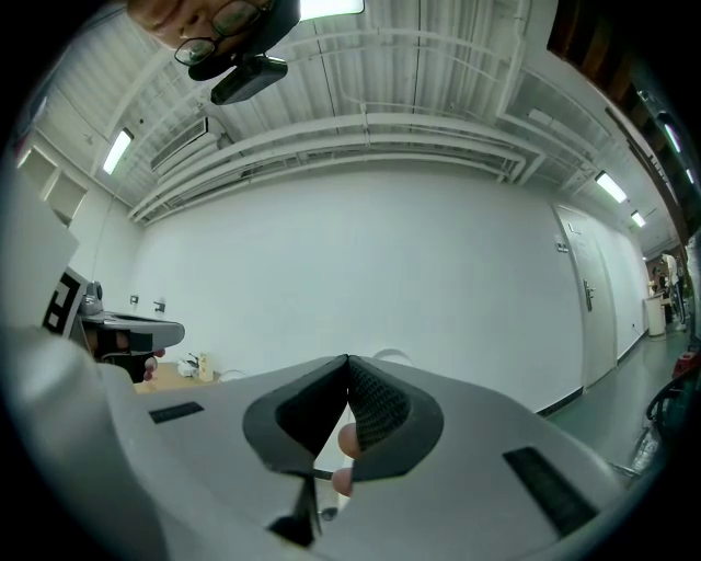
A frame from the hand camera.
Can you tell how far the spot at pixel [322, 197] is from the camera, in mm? 1331 millimeters.
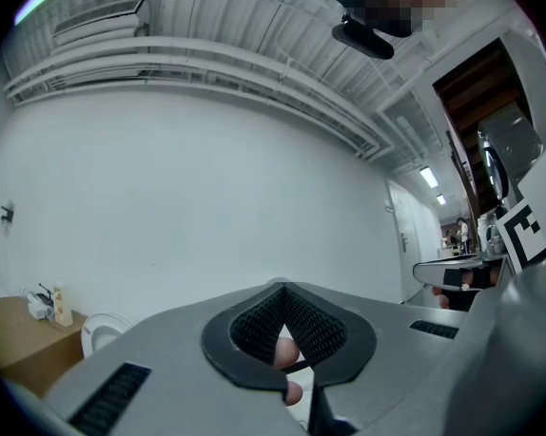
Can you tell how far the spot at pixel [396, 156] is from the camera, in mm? 1790 millimeters.
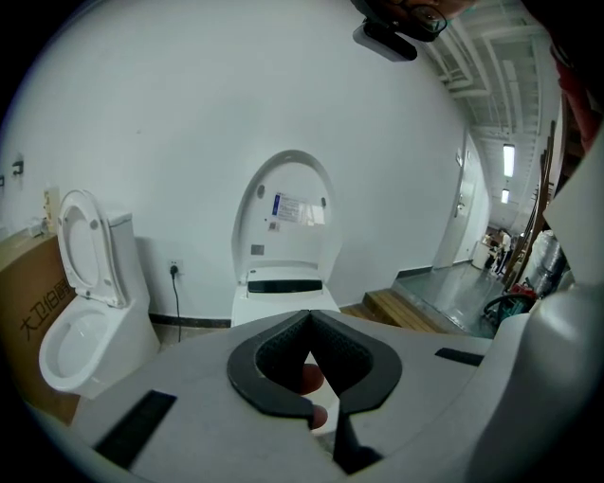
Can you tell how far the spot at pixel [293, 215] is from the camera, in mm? 572 millimeters.
